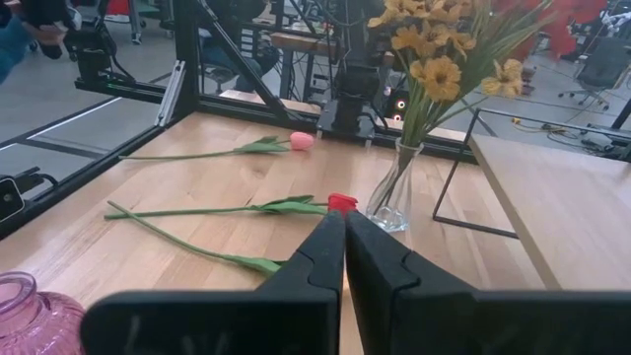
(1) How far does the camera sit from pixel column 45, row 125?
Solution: The camera is 220.6 centimeters from pixel column 45, row 125.
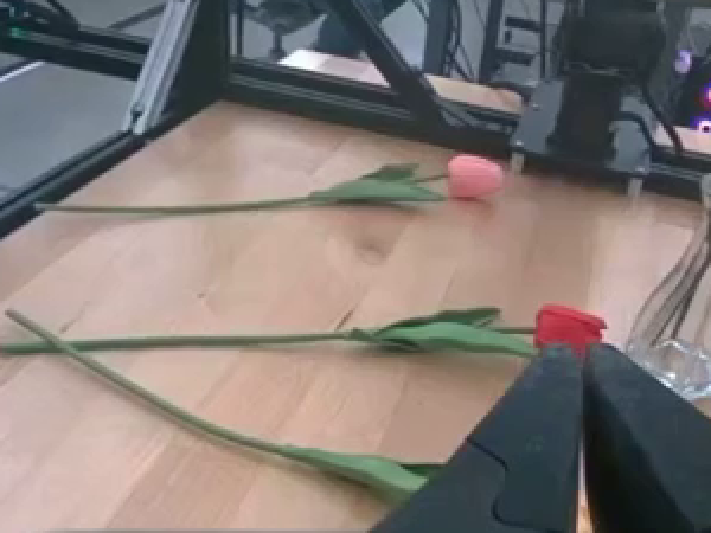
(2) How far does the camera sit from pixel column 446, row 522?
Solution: The camera is 6.0 centimeters from pixel column 446, row 522.
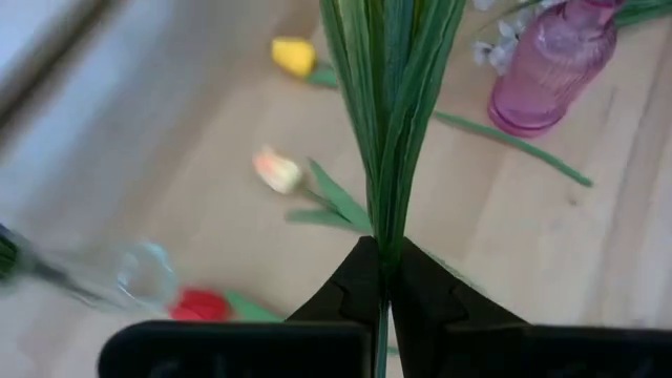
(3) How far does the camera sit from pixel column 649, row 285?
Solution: The camera is 26.3 centimeters from pixel column 649, row 285.
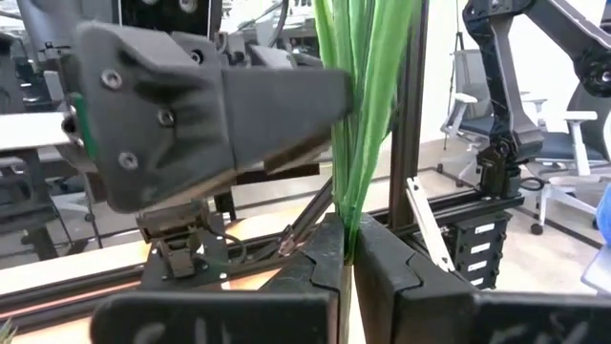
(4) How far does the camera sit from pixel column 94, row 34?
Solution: The camera is 8.9 centimeters from pixel column 94, row 34.
